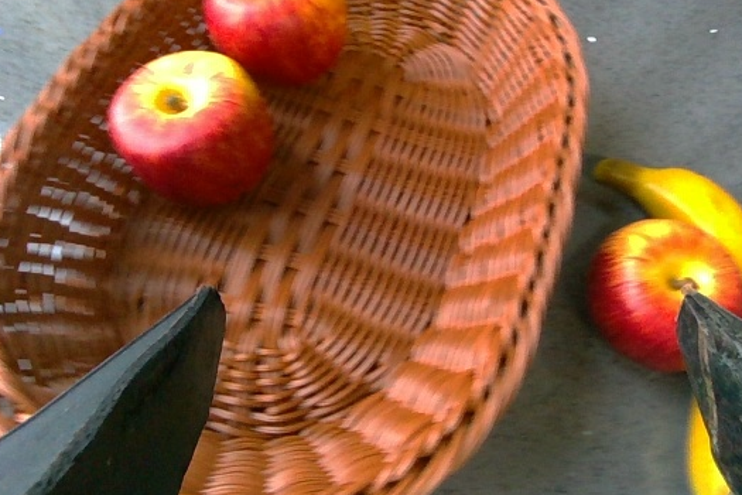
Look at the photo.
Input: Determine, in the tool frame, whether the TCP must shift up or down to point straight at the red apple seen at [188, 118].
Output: down
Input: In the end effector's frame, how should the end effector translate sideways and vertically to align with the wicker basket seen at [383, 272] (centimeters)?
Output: left 1.5, down 10.8
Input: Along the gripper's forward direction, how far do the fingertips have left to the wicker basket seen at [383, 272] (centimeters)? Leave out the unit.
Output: 14.6
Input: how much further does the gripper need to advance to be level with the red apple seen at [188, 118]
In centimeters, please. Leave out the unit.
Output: 14.8
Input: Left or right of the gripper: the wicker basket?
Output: left
